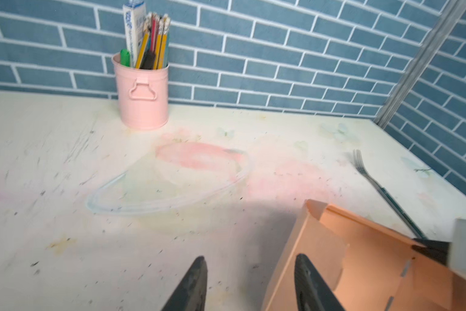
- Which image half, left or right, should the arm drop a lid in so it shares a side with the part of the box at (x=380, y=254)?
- Right.
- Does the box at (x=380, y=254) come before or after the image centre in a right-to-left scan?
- Before.
